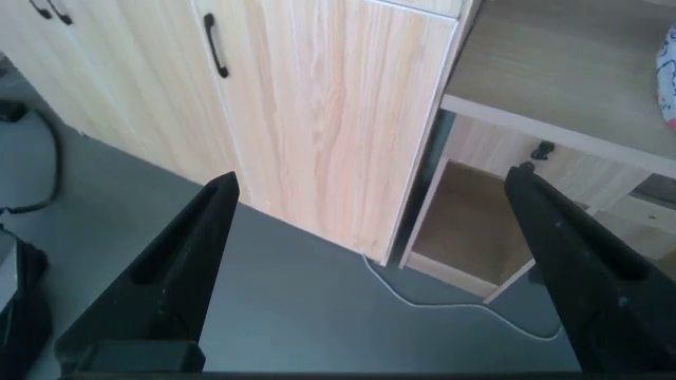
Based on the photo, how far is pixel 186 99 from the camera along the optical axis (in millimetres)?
779

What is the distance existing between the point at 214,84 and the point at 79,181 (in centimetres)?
88.1

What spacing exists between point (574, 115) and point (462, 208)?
0.569m

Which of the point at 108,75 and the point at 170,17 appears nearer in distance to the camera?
the point at 170,17

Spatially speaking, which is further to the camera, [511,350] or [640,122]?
[511,350]

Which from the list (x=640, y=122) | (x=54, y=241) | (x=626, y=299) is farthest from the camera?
(x=54, y=241)

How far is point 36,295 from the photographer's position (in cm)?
93.6

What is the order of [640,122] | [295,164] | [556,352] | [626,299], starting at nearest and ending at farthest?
[626,299] → [640,122] → [295,164] → [556,352]

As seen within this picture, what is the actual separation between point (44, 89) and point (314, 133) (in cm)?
93.3

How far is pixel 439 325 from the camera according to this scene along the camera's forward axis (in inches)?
38.29

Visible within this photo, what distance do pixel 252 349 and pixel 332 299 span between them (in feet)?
0.823

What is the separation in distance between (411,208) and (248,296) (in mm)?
528

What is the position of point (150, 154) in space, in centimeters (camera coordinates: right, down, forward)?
(-58.3, -13.6, 107.9)

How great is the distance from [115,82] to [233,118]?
14.15 inches

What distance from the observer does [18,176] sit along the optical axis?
1245 millimetres

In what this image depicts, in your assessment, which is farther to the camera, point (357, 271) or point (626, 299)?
point (357, 271)

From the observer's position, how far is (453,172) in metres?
1.104

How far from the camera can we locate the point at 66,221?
3.764 feet

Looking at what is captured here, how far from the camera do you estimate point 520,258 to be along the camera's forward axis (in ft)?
2.727

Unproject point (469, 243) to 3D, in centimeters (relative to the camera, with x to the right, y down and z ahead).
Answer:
(36.9, 12.7, 97.5)

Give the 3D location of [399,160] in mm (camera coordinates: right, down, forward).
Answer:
(115, -69, 647)

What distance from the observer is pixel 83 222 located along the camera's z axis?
3.754 ft

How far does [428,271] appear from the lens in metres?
1.013
